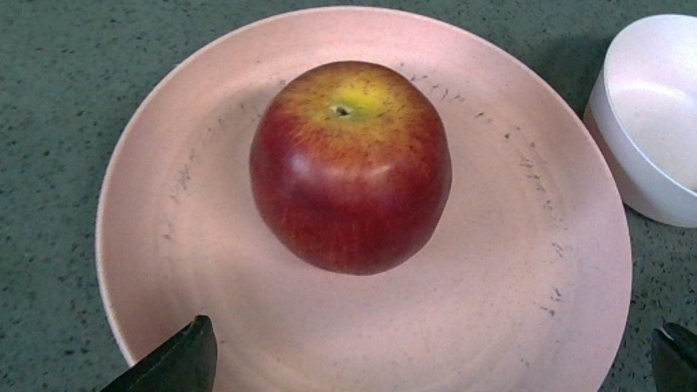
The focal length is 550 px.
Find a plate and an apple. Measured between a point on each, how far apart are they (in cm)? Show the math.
Plate: pixel (410, 384), depth ≈ 22.2 cm
Apple: pixel (349, 148), depth ≈ 18.4 cm
Gap in the image plane ≈ 9.4 cm
Depth gap = 22.2 - 18.4 = 3.8 cm
Straight-line distance = sqrt(gap in the image plane^2 + depth gap^2) = sqrt(9.4^2 + 3.8^2) = 10.1 cm
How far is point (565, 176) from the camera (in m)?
0.264
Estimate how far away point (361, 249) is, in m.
0.194
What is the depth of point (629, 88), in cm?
31.7
